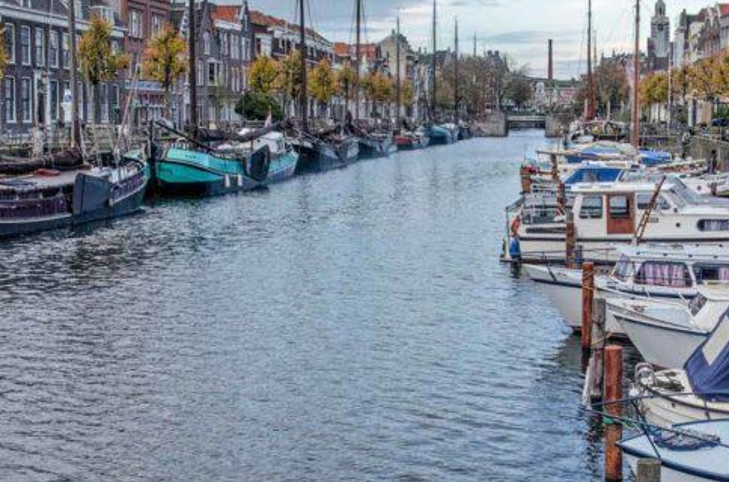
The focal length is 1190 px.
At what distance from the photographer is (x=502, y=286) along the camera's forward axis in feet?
112

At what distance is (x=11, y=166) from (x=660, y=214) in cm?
2974

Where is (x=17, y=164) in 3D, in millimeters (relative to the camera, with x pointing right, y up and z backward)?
(-14826, 3286, -51701)

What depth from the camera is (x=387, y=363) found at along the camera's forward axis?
24.8 metres

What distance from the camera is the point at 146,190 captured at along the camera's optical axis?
212 ft

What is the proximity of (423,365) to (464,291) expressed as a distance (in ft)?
29.7

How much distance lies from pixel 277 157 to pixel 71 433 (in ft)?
194

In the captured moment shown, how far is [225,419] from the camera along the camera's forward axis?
21.2 m

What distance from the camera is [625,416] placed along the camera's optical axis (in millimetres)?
17370

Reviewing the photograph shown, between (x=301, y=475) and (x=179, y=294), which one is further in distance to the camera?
(x=179, y=294)

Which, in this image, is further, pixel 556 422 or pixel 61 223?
pixel 61 223

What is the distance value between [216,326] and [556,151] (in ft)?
156

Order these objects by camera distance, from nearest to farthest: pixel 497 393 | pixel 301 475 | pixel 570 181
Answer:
pixel 301 475 → pixel 497 393 → pixel 570 181

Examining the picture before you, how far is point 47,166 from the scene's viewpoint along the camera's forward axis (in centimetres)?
5310

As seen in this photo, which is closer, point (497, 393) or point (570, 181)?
point (497, 393)

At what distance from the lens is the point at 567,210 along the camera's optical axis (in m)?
34.4

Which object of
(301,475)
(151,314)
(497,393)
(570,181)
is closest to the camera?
(301,475)

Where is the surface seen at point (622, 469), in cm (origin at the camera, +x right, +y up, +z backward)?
(367, -323, -1700)

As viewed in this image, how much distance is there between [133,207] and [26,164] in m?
5.97

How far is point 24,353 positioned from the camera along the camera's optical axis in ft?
85.5

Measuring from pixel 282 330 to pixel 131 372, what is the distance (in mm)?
4930

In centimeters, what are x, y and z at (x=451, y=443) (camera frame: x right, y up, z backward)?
(140, -324, -1935)

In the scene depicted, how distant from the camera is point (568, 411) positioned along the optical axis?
21.0 meters
